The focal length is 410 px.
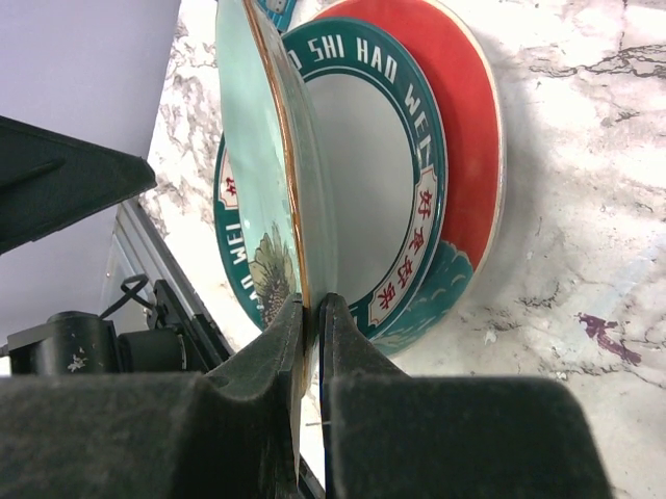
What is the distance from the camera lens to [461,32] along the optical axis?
7.15 inches

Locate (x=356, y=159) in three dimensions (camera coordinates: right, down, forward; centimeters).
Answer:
(1.2, -5.7, 25.1)

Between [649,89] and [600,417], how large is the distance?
13.3cm

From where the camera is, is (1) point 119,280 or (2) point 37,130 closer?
(2) point 37,130

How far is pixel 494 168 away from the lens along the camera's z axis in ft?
0.562

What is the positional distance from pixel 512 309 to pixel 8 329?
2.408 feet

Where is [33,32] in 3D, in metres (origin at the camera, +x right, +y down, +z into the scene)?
(-0.338, -0.246, 0.451)

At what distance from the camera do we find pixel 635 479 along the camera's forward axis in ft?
0.525

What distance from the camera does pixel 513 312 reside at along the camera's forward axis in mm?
194

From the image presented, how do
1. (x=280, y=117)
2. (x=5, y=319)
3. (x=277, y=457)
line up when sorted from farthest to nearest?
(x=5, y=319) → (x=280, y=117) → (x=277, y=457)

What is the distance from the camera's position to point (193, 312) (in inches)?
17.34

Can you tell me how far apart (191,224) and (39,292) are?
36.0cm

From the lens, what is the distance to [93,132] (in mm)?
536

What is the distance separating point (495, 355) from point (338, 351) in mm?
137

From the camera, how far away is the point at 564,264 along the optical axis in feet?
0.584

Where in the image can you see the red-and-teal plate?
(458, 125)

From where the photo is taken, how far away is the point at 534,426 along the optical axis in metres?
0.031

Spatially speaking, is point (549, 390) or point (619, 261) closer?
point (549, 390)
